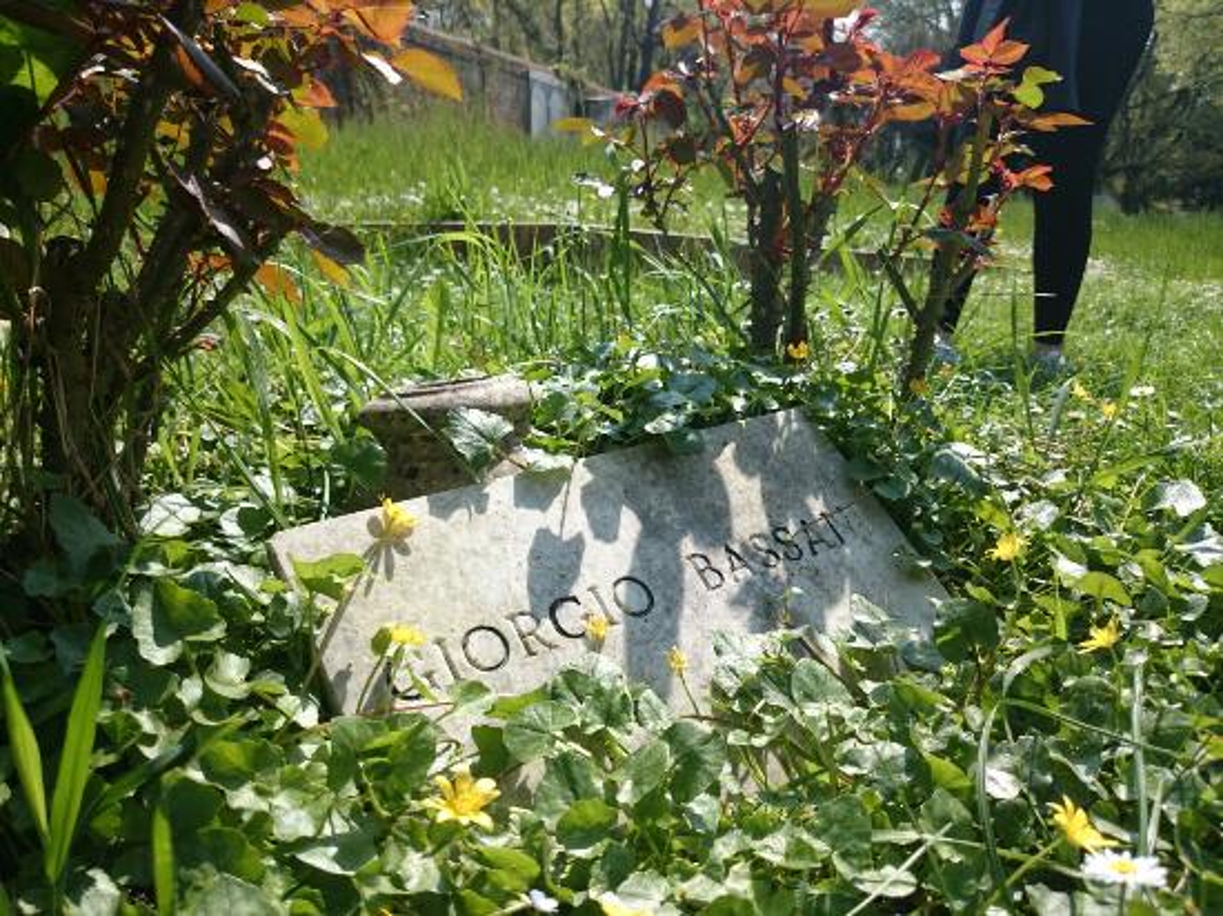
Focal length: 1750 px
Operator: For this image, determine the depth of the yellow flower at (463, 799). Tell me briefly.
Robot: The depth is 78.4 cm.
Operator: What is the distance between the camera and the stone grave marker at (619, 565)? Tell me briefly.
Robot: Somewhere near 99.9 cm.
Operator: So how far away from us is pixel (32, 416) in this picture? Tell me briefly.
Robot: 89.3 cm or so.
